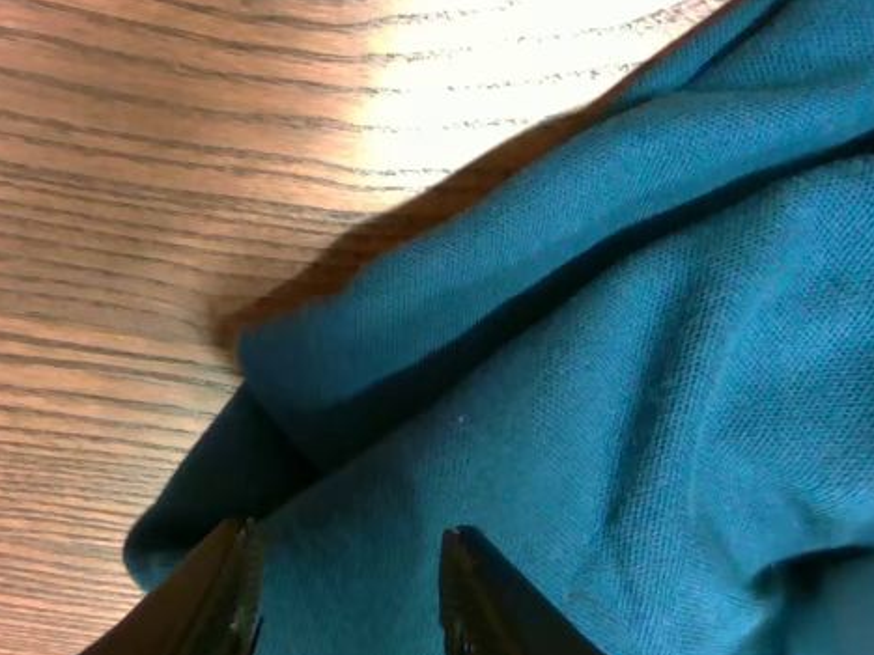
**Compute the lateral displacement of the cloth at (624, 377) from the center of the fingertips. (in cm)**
6.4 to the right

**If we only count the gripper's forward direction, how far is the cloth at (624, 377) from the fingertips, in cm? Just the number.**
5.3

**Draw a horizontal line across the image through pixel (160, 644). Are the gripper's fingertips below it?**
no

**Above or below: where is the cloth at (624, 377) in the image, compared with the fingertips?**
above

